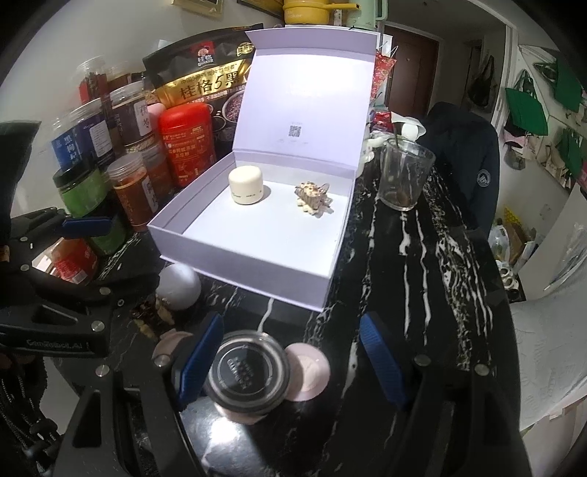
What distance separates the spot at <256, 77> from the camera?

I'd say 0.316 meters.

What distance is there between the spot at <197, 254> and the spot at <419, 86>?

I get 4.327 meters.

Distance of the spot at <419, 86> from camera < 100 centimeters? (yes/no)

No

